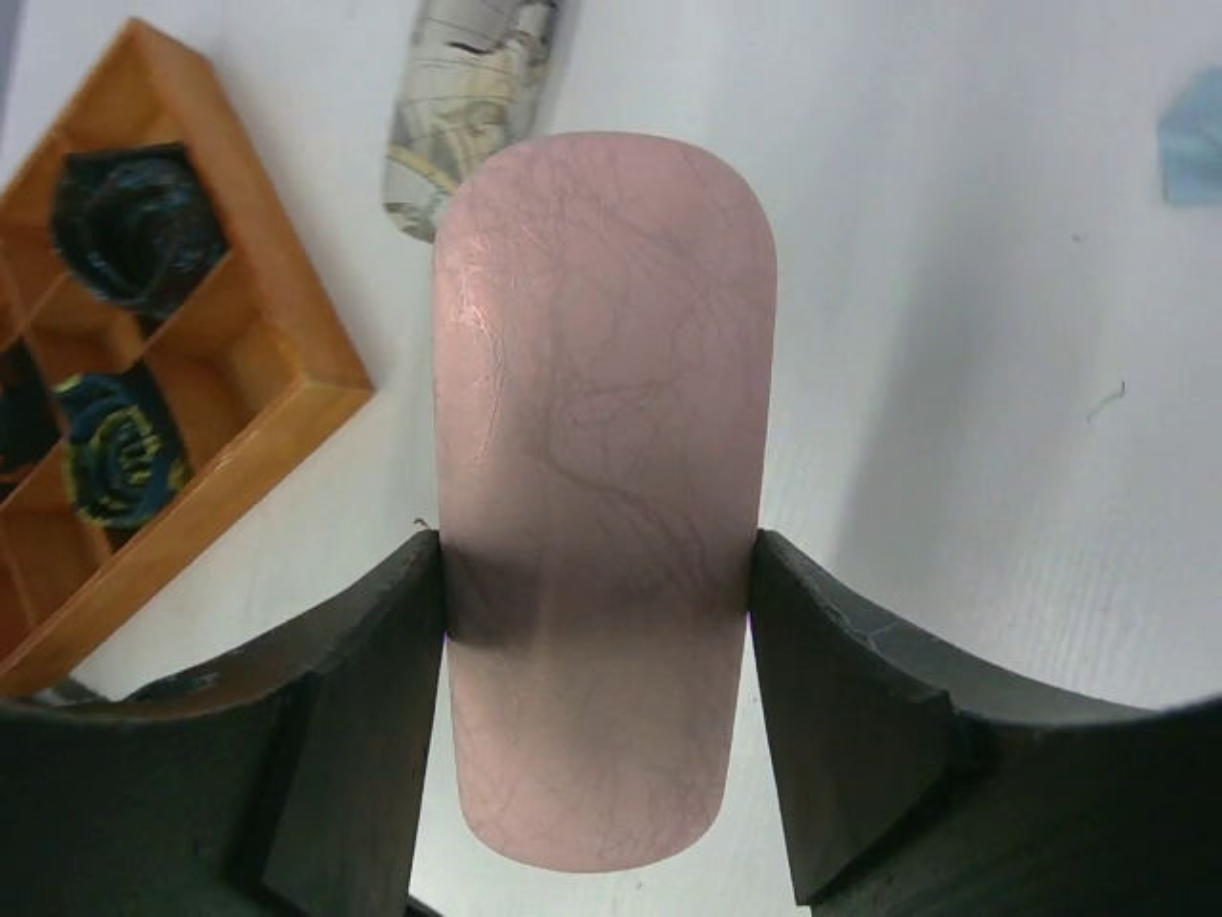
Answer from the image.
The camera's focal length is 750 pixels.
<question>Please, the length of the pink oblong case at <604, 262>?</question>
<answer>Probably 13.3 cm.</answer>
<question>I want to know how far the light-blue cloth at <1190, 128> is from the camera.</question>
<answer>Depth: 24.4 cm.</answer>
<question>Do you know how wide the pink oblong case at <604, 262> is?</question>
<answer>About 5.7 cm.</answer>
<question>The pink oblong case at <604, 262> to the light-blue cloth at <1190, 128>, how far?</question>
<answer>It comes to 24.4 cm.</answer>
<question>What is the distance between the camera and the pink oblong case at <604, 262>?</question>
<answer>11.7 cm or so.</answer>
